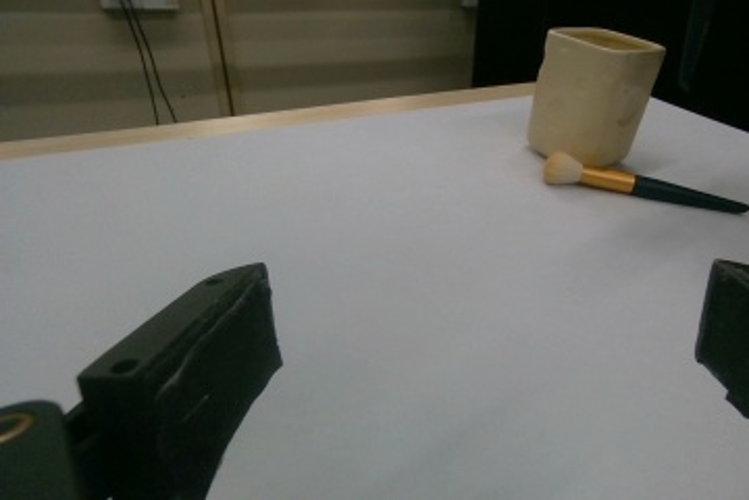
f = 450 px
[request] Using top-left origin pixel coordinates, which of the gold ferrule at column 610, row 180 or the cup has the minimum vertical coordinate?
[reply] The cup
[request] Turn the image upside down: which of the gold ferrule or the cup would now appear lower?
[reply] The cup
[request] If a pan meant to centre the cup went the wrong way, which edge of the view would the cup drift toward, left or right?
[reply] Right
